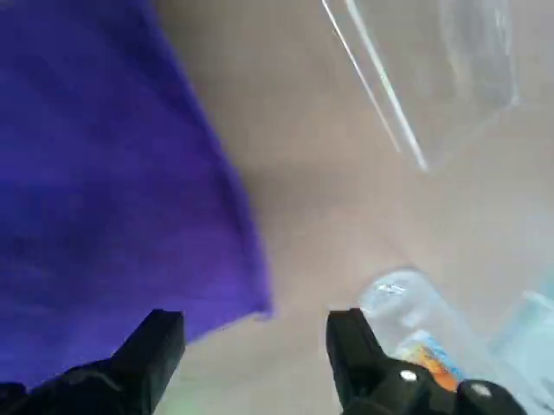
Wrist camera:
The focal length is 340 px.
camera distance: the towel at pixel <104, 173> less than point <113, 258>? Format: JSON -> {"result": true}
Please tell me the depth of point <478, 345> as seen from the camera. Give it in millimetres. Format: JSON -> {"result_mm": 305}
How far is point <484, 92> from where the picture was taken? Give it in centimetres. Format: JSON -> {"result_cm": 26.1}
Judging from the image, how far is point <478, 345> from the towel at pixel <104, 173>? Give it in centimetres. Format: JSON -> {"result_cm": 33.9}
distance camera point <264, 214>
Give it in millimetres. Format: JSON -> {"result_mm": 261}
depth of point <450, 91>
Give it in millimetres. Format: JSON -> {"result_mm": 249}
